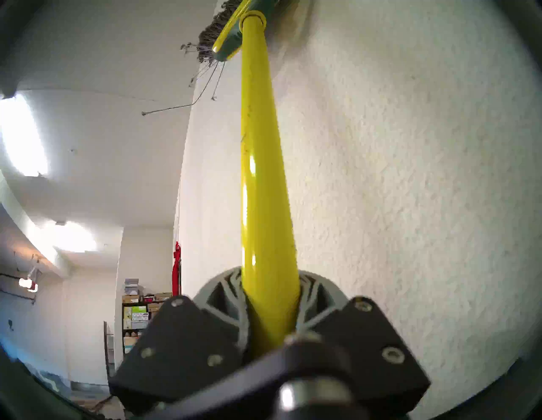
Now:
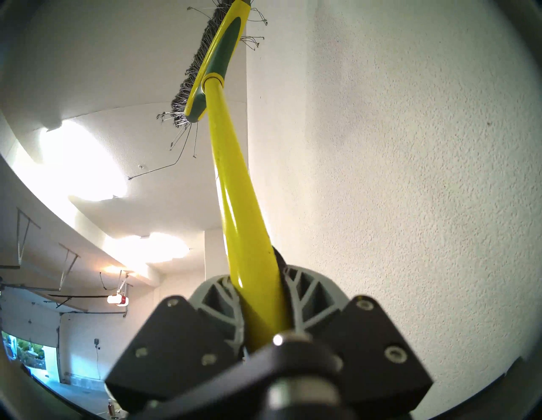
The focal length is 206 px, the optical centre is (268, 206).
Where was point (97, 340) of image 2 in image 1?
[10, 322]
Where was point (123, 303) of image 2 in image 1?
[32, 289]
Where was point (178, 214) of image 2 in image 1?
[99, 206]
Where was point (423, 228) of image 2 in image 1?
[233, 256]
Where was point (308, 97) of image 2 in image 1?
[214, 148]
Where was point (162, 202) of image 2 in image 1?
[85, 190]
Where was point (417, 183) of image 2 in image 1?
[234, 230]
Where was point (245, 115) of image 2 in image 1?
[186, 125]
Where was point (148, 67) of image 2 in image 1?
[105, 59]
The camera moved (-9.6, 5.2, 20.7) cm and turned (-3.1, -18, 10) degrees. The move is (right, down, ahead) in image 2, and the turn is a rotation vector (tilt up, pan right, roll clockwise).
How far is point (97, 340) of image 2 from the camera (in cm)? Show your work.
In image 1: (10, 322)
Lens distortion: too large to triangulate
Depth by eye ≈ 402.7 cm
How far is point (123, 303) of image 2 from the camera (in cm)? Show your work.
In image 1: (32, 289)
Lens distortion: too large to triangulate
Depth by eye ≈ 377.8 cm
